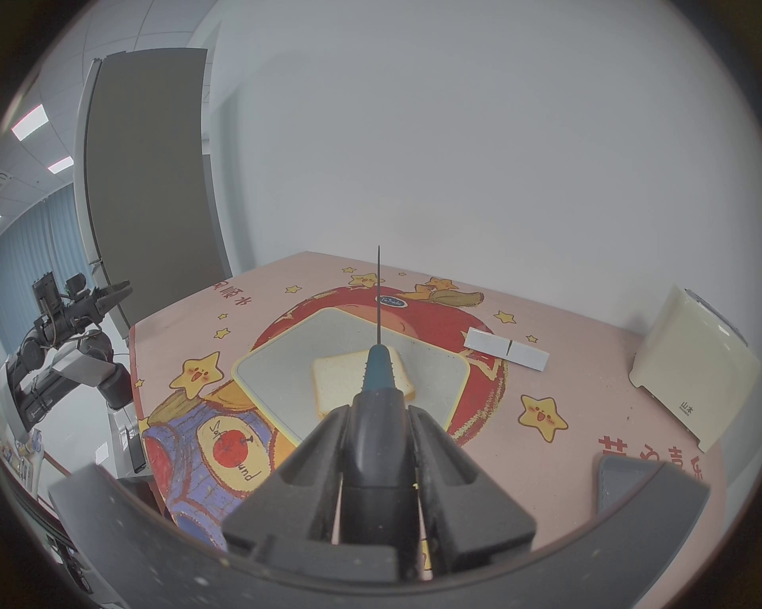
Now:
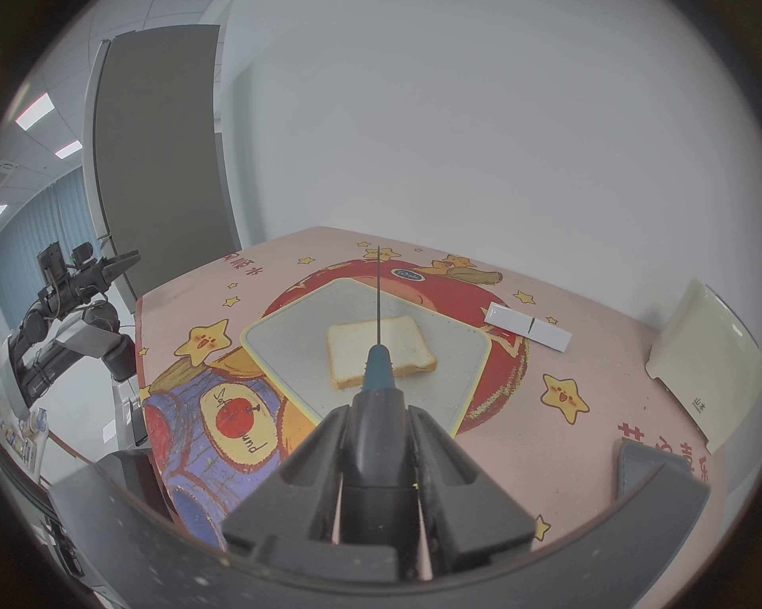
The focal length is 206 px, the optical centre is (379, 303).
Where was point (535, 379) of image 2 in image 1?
[512, 401]
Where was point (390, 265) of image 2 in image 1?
[374, 291]
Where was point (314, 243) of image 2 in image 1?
[301, 270]
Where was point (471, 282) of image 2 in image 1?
[452, 305]
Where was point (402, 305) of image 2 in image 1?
[385, 334]
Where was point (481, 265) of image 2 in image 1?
[463, 286]
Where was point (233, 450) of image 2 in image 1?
[230, 478]
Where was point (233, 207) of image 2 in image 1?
[222, 230]
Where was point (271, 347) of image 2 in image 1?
[261, 381]
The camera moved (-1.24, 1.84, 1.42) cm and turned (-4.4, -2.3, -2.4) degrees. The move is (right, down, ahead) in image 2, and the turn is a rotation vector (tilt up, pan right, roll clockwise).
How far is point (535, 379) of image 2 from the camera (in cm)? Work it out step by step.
In image 1: (512, 401)
Lens distortion: too large to triangulate
Estimated depth ≈ 17.1 cm
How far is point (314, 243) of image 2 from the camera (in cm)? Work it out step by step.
In image 1: (301, 270)
Lens distortion: small
Corrected for the turn = (301, 270) rotated by (4.4, 2.3, 2.4) degrees = (311, 251)
Shift in y = 251 - 243 = 8 px, too small to triangulate
Estimated depth ≈ 48.9 cm
